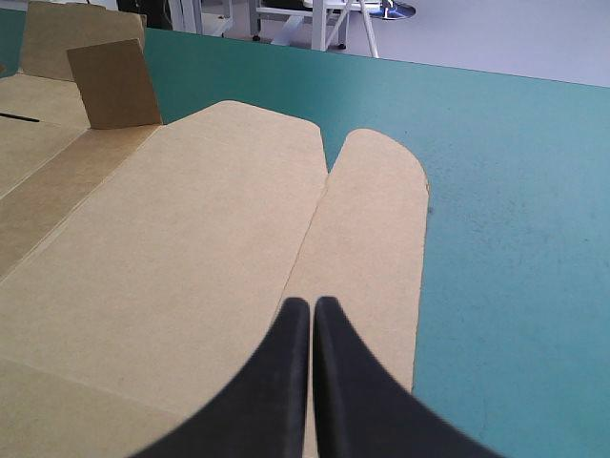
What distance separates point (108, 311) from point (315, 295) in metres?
0.143

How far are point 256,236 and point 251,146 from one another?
13.9 centimetres

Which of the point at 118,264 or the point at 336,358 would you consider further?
the point at 118,264

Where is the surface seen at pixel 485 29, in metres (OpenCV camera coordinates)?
(1.071, -1.047, 2.804)

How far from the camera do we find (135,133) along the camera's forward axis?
50.2 centimetres

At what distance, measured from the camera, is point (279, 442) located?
0.203 feet

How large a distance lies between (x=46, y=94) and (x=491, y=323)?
1.779ft

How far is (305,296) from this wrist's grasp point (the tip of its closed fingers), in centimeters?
22.4

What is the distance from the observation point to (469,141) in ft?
1.752

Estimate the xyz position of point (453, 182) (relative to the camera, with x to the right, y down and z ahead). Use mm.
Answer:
(148, -24, 470)

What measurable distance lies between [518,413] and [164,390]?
0.212 metres

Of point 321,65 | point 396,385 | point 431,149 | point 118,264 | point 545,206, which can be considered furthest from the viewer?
point 321,65

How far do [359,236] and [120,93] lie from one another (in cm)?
28.9

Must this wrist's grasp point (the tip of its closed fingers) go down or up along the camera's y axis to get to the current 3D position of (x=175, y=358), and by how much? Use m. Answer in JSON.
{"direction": "down", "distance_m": 0.063}

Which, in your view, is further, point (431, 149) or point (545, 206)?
point (431, 149)

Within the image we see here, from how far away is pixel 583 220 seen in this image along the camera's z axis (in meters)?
0.433

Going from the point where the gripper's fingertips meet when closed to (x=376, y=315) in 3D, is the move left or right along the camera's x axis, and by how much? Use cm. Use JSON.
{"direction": "right", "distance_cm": 5.0}

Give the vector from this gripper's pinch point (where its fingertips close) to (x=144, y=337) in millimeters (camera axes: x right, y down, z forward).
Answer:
(-105, 53, 186)

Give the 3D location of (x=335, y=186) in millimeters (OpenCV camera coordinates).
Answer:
(30, -19, 450)

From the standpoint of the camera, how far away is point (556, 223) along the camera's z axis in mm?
429

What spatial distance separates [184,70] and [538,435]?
1.902ft

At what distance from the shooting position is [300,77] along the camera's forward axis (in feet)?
2.127

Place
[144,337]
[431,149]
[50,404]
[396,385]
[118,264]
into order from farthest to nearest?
[431,149] > [118,264] > [144,337] > [50,404] > [396,385]

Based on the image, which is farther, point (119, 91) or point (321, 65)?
point (321, 65)

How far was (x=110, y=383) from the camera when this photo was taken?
0.928 feet

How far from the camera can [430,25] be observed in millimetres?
2886

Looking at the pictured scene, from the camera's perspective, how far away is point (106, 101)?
1.614 ft
